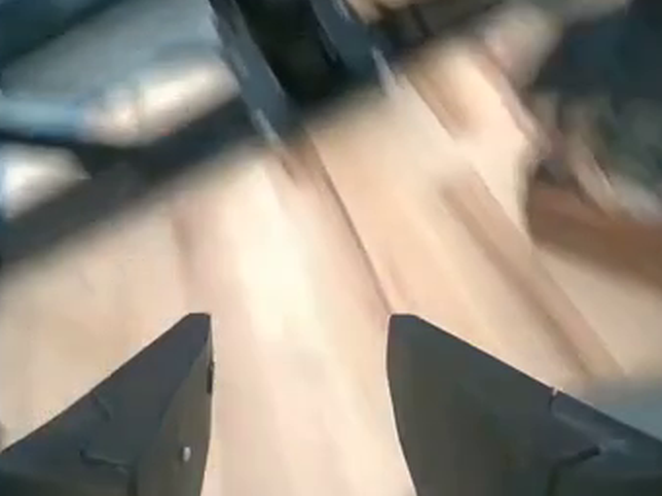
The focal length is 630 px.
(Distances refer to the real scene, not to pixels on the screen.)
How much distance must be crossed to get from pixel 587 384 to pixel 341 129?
0.27m

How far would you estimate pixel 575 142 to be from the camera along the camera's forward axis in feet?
1.17

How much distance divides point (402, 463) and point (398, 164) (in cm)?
22.2

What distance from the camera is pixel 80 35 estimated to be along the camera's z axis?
0.74 meters

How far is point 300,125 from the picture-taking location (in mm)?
536

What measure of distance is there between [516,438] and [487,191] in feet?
1.27

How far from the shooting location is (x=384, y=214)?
463mm

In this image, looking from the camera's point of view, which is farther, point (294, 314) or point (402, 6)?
point (402, 6)

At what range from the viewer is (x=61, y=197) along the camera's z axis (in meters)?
0.59

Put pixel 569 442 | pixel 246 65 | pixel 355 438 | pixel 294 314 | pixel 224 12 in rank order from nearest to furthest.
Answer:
pixel 569 442
pixel 355 438
pixel 294 314
pixel 224 12
pixel 246 65

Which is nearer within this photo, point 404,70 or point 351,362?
point 351,362

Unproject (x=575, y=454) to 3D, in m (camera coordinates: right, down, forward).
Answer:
(0.023, 0.020, 0.065)

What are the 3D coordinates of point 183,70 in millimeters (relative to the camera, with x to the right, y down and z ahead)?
(-158, -190, 659)

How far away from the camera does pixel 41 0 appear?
0.74m

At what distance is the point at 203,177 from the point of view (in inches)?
21.68

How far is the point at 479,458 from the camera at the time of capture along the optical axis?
0.08m

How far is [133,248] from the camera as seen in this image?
53.2cm

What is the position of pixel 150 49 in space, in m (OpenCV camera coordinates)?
(-0.210, -0.232, 0.710)

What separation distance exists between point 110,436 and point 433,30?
529 millimetres

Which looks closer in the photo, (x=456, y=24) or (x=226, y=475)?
(x=226, y=475)

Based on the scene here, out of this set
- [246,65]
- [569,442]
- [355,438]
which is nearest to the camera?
[569,442]

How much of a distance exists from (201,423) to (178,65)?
0.64 metres

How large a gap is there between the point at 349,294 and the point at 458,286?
0.07 meters
